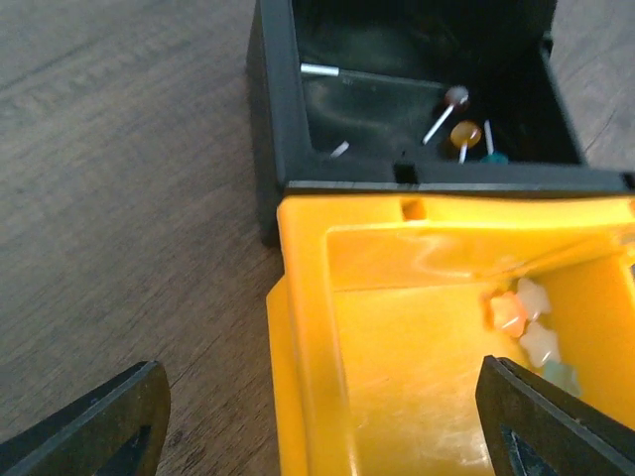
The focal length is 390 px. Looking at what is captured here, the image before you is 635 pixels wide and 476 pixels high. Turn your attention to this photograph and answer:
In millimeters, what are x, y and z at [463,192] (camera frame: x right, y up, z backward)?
(41, 14, -111)

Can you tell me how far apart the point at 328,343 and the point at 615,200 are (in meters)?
0.11

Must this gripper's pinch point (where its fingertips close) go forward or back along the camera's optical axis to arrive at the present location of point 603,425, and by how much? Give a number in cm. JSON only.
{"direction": "back", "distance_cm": 3.5}

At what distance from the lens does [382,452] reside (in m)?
0.15

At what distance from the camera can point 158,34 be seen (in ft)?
0.61

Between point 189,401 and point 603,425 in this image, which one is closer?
point 603,425

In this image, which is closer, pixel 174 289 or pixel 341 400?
pixel 341 400

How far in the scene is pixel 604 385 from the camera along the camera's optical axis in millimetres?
173

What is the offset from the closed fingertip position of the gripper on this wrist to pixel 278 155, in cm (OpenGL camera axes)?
(-1.1, 5.6, 0.0)

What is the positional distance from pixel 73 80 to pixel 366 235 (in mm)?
152

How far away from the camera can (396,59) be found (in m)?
0.22

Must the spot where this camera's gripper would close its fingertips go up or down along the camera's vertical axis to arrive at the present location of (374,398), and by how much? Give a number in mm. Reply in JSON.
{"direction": "down", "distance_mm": 31}

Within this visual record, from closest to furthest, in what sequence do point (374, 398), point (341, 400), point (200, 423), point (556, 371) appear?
point (341, 400) → point (200, 423) → point (374, 398) → point (556, 371)

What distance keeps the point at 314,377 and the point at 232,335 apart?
0.263ft

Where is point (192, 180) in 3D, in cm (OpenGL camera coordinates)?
(-5.6, 2.6, -16.9)

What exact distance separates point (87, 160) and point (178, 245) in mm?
51

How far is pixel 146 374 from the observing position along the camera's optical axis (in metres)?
0.09

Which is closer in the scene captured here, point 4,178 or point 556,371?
point 4,178

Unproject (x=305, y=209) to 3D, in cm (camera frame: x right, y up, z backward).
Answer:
(-0.4, 0.8, -9.4)

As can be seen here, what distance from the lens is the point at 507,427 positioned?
82mm

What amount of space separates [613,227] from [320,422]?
119 millimetres

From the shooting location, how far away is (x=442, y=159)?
218 mm

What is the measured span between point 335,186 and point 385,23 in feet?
0.47

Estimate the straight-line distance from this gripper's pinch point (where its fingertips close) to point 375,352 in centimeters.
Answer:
7.8

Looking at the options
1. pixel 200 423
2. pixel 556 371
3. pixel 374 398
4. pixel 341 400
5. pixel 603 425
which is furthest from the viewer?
pixel 556 371

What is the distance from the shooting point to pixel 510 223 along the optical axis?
11.4 cm

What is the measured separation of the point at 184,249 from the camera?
15.9 centimetres
